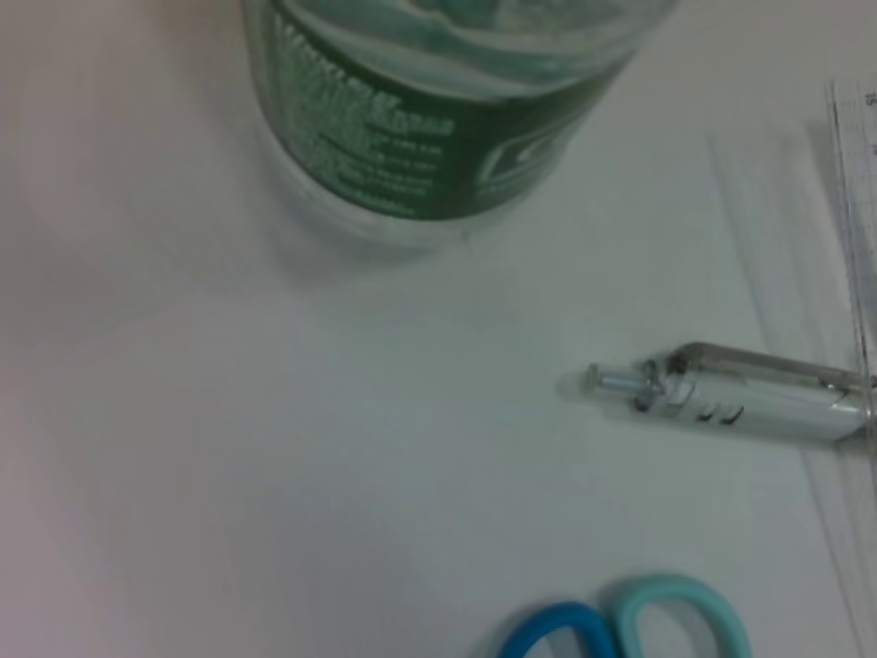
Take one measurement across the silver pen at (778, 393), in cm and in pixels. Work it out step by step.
True span ≈ 1.7 cm
Endpoints: (771, 438), (785, 358)
Apparent span = √((785 − 771)² + (438 − 358)²) = 81 px
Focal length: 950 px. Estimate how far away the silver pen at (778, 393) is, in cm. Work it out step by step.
Depth = focal length × true span / apparent span = 950 × 1.7 / 81 = 19.9 cm
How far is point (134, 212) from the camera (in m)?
0.18
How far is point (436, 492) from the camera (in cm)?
18.8
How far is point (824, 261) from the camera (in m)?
0.21
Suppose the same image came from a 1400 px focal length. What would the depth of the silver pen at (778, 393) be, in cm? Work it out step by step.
Depth = focal length × true span / apparent span = 1400 × 1.7 / 81 = 29.4 cm
